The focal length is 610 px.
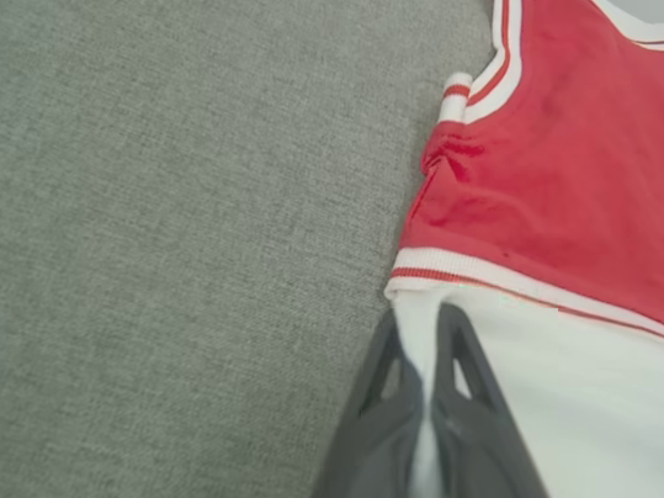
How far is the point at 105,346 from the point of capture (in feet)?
0.460

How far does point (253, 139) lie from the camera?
18.2cm

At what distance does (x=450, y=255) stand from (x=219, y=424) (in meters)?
0.079

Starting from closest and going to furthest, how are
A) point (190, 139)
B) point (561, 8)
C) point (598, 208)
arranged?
1. point (190, 139)
2. point (598, 208)
3. point (561, 8)

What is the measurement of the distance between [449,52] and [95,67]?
0.452 feet

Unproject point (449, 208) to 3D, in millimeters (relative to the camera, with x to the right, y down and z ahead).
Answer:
(37, -13, 186)

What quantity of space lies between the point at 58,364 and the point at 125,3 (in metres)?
0.119

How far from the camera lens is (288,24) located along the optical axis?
219mm

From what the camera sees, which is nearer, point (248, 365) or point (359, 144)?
point (248, 365)

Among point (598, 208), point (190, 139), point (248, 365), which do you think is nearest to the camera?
point (248, 365)

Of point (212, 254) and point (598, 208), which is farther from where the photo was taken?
point (598, 208)

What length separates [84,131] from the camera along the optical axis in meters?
0.166

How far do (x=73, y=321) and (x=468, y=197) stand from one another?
11.6 centimetres

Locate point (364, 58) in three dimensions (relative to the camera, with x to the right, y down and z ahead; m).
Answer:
(0.012, -0.070, 0.222)

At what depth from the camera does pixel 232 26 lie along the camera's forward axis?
0.207 meters

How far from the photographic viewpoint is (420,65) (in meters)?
0.233

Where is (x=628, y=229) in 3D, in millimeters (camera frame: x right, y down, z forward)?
(106, -7, 205)

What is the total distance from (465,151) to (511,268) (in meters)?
0.047

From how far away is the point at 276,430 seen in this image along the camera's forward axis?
142 mm

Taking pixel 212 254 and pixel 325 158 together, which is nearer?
pixel 212 254

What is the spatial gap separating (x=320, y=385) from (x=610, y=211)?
0.415ft

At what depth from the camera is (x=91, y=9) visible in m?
0.190

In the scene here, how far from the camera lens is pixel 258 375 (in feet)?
0.482
